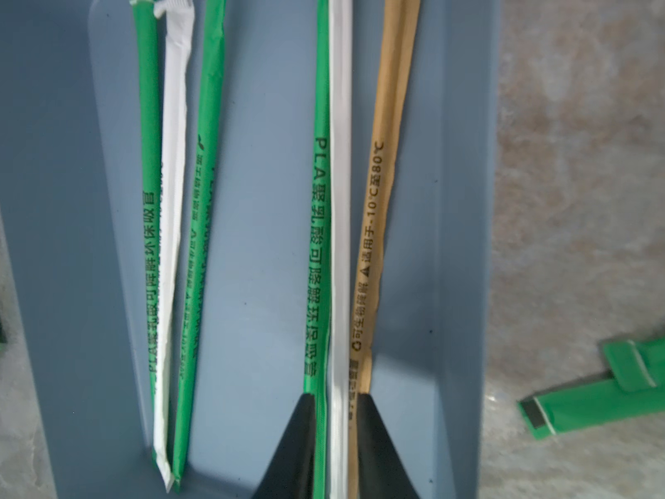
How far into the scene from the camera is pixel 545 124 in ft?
0.295

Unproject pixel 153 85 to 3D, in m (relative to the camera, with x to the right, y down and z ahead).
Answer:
(-0.079, -0.068, 0.128)

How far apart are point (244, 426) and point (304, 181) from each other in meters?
0.121

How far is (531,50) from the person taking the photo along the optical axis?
8.9 cm

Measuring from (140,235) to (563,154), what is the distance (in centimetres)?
18.9

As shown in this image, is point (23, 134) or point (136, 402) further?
point (136, 402)

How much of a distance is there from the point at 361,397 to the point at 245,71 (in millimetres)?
126

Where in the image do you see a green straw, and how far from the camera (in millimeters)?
(321, 216), 109 millimeters

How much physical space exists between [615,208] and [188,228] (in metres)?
0.170

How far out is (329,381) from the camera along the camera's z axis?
12.1 centimetres

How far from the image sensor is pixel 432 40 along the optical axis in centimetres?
9.6

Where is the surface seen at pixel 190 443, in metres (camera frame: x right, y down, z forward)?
(-0.080, 0.103, 0.162)

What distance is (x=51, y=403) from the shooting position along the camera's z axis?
0.138 m

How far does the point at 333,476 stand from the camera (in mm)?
120

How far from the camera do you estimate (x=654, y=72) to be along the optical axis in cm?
8.0

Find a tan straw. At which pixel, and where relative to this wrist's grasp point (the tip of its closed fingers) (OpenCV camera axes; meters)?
(385, 173), offset (0.016, -0.077, 0.009)

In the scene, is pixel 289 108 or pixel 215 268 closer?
pixel 289 108

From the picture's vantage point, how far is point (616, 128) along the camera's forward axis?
0.084 metres

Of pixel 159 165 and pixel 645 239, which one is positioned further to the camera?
pixel 159 165
